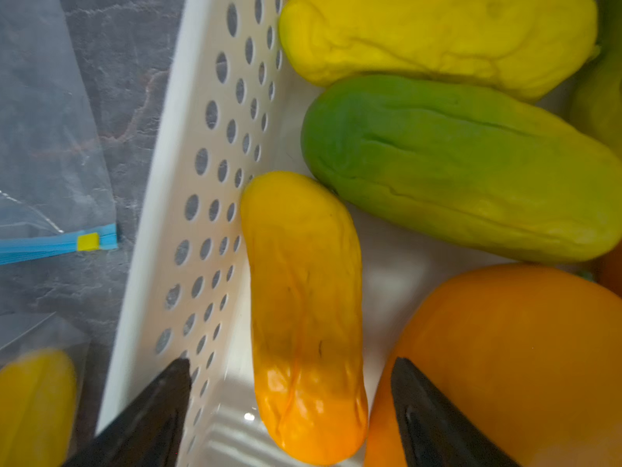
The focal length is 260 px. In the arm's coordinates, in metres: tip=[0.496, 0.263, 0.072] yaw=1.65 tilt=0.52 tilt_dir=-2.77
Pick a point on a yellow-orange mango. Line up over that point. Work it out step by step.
Yellow-orange mango: at (302, 302)
Going straight down, the gripper lands at: (289, 373)
Gap right in the image ≈ 0.004 m
Gap up in the image ≈ 0.025 m
Image right, in the arm's axes = (cos(yaw), sin(yaw)) = (cos(1.65), sin(1.65)) = (-0.079, 0.997)
Image up, in the arm's axes = (-sin(yaw), cos(yaw)) = (-0.997, -0.079)
Move = gap right · image right + gap up · image up = 0.004 · (-0.079, 0.997) + 0.025 · (-0.997, -0.079) = (-0.025, 0.002) m
New position = tip + move = (0.496, 0.263) + (-0.025, 0.002) = (0.471, 0.265) m
Length of the move = √((-0.025)² + 0.002²) = 0.025 m
Already lined up (within 0.02 m)? 0.025 ≥ 0.02, so no
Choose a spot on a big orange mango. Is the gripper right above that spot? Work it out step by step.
Big orange mango: at (518, 364)
Going straight down, the gripper lands at: (289, 373)
Gap right in the image ≈ 0.071 m
Gap up in the image ≈ 0.012 m
Image right, in the arm's axes = (cos(yaw), sin(yaw)) = (cos(1.65), sin(1.65)) = (-0.079, 0.997)
Image up, in the arm's axes = (-sin(yaw), cos(yaw)) = (-0.997, -0.079)
Move = gap right · image right + gap up · image up = 0.071 · (-0.079, 0.997) + 0.012 · (-0.997, -0.079) = (-0.018, 0.070) m
New position = tip + move = (0.496, 0.263) + (-0.018, 0.070) = (0.478, 0.333) m
Length of the move = √((-0.018)² + 0.070²) = 0.072 m
Lined up (within 0.02 m)? 0.072 ≥ 0.02, so no
